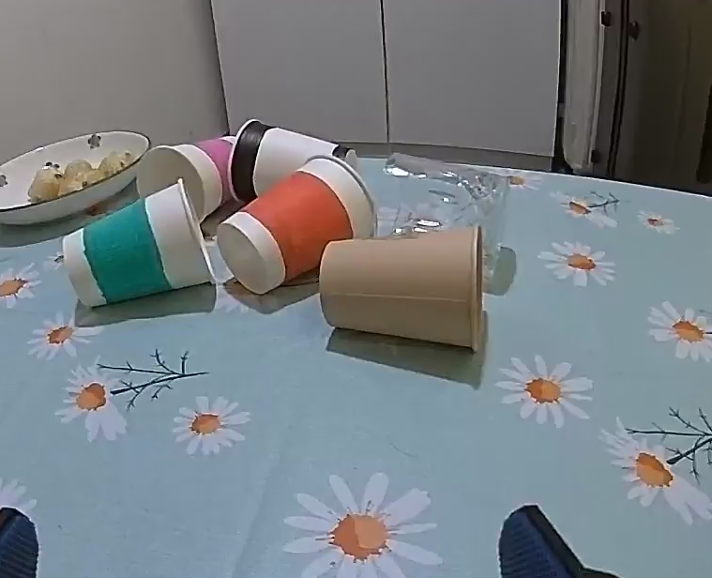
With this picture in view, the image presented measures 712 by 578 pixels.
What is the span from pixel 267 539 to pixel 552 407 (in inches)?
6.37

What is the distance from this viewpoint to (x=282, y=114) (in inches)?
67.18

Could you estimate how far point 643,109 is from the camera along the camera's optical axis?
1046 mm

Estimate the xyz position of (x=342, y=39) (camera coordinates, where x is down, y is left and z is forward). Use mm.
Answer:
(-717, 17, 1553)

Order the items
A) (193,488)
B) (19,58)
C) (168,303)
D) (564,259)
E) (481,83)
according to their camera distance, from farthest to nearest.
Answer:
(481,83), (19,58), (564,259), (168,303), (193,488)

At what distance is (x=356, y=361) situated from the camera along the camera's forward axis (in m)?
0.323

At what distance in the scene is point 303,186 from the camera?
38.0 cm

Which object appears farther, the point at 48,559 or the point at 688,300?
the point at 688,300

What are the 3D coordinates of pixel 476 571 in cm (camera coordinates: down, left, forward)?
(11.2, -5.2, 21.1)

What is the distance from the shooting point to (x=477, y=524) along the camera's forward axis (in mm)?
232

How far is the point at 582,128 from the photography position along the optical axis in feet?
4.697

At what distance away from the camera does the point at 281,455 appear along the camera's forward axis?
266 millimetres

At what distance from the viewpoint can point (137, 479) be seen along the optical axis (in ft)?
0.824

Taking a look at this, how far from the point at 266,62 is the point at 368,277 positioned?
1497mm

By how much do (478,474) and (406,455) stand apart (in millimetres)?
36

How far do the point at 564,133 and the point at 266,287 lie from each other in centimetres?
145.1

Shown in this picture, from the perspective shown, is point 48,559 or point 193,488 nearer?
point 48,559

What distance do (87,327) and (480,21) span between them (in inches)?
56.96

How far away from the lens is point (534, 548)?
9.7cm

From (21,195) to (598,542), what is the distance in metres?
0.623

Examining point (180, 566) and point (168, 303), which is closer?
point (180, 566)

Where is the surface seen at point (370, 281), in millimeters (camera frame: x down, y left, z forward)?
(-4, -8, 311)

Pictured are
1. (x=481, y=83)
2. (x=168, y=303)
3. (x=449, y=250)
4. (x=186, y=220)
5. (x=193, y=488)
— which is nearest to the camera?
(x=193, y=488)
